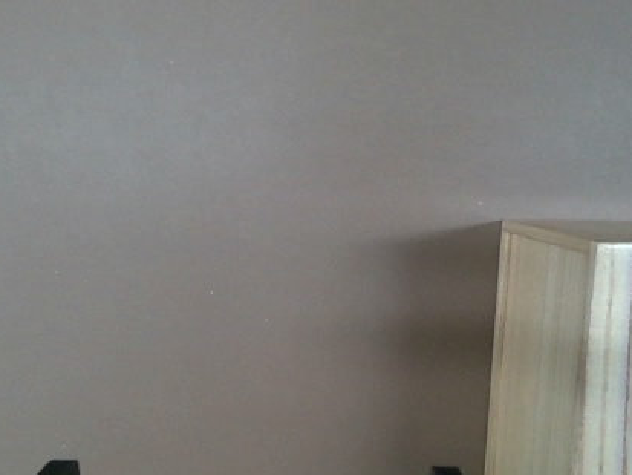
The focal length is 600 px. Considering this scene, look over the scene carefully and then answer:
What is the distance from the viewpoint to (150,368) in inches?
25.11

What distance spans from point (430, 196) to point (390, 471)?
1.007 feet

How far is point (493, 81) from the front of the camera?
0.62m

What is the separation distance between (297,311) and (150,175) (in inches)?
8.31

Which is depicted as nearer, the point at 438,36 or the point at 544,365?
the point at 544,365

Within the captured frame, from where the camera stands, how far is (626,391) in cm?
43.2

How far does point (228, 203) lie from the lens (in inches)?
24.53

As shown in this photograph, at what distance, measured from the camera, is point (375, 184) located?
0.62 metres

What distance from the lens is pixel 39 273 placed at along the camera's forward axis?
62.6 cm

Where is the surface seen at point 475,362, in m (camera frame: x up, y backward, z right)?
(-0.136, -0.644, 0.172)

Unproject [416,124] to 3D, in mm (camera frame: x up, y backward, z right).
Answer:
(114, -619, 103)

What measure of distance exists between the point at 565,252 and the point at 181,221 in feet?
1.22

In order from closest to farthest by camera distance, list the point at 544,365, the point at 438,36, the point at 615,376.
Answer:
1. the point at 615,376
2. the point at 544,365
3. the point at 438,36

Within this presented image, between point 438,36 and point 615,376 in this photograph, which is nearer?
point 615,376

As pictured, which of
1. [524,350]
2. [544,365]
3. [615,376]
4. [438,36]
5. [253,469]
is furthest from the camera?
[253,469]

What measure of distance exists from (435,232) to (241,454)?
32.5cm

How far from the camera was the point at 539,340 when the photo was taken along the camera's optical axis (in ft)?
1.71

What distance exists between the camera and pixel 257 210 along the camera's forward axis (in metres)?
0.62

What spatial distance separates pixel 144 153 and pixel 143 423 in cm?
29.6

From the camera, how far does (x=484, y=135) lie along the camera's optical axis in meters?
0.62

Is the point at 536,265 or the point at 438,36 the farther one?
the point at 438,36

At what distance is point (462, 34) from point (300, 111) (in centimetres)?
17.9

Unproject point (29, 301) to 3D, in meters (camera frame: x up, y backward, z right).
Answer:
(-0.069, -0.628, -0.312)
